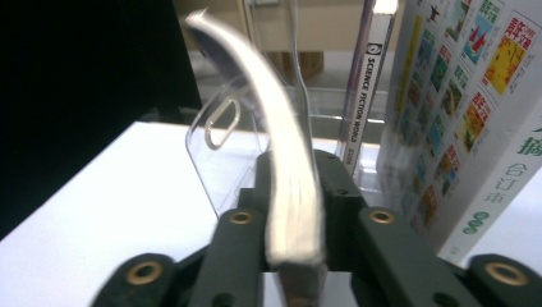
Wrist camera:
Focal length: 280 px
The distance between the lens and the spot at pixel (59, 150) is 1.22 metres.
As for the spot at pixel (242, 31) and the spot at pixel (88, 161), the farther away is the spot at pixel (242, 31).
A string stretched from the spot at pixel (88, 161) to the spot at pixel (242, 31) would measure 1.07 metres.
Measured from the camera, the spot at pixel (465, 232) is 0.16 metres away.
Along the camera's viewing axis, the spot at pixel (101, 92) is 1.37 metres out.
